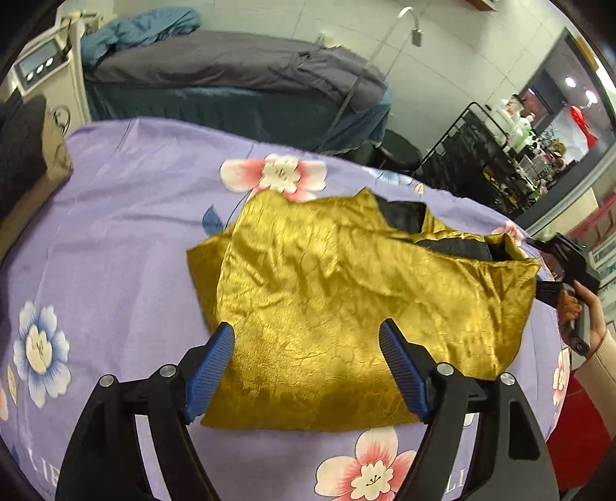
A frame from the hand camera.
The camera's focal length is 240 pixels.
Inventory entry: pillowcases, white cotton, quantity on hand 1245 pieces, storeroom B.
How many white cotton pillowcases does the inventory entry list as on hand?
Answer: The entry lists 1245 pieces on hand.
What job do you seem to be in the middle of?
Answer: Folding or handling a garment
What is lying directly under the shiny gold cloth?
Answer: A purple sheet with flowers
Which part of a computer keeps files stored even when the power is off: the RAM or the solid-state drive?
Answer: The solid-state drive
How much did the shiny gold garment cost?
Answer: I can't tell its price from the photo.
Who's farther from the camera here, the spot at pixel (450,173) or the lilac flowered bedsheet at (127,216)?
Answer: spot at pixel (450,173)
